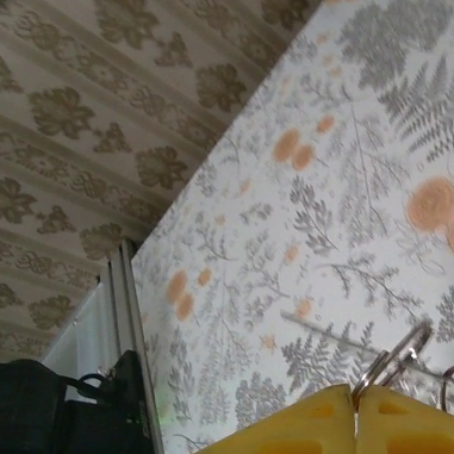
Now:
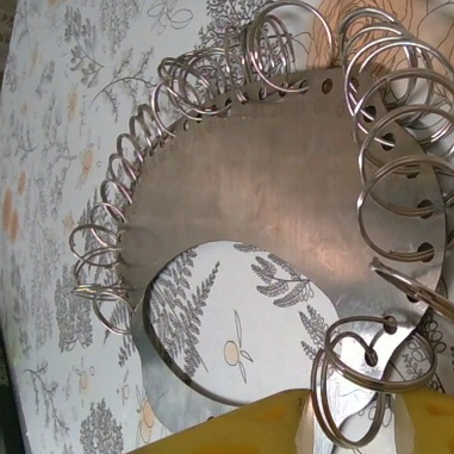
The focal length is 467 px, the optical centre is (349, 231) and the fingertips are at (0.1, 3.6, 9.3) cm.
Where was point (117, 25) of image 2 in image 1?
[359, 229]
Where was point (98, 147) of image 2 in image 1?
[319, 304]
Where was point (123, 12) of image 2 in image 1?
[368, 224]
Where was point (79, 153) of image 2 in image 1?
[293, 295]
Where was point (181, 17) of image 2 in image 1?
[433, 267]
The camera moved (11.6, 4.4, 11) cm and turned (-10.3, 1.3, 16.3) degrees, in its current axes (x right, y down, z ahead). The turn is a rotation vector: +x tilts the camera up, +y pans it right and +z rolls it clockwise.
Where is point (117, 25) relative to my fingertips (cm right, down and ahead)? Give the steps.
In image 1: (359, 229)
Lens distortion: small
With the camera's turn undone = (359, 229) rotated by (10.3, -1.3, -16.3) degrees = (336, 144)
Shift in x = 336 - 117 = 219 px
Pixels from centre = 336 - 349 = -13 px
Depth = (focal length * move right - pixels from centre * move ahead) / shift = (467 * 11.6 - (-13) * 11) / 219 = (5417.2 - (-143)) / 219 = 5560.2 / 219 = 25.4 cm
Right of the camera: about -12.8 cm
Down from the camera: about -11.4 cm
Offset = (right, down, depth) - fingertips = (-12.8, -11.4, 25.4) - (0.1, 3.6, 9.3) = (-12.9, -15.0, 16.1) cm
Would the fingertips close on that exact spot? no
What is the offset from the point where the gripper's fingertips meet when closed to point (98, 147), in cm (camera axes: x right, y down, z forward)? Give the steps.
In image 1: (319, 304)
Lens distortion: small
With the camera's turn undone = (319, 304) rotated by (10.3, -1.3, -16.3) degrees = (319, 228)
Shift in x = 319 - 98 = 221 px
Pixels from centre = 319 - 349 = -30 px
Depth = (focal length * move right - pixels from centre * move ahead) / shift = (467 * 11.6 - (-30) * 11) / 221 = (5417.2 - (-330)) / 221 = 5747.2 / 221 = 26.0 cm
Right of the camera: about -14.1 cm
Down from the camera: about -4.8 cm
Offset = (right, down, depth) - fingertips = (-14.1, -4.8, 26.0) - (0.1, 3.6, 9.3) = (-14.2, -8.4, 16.7) cm
Would the fingertips close on that exact spot? no
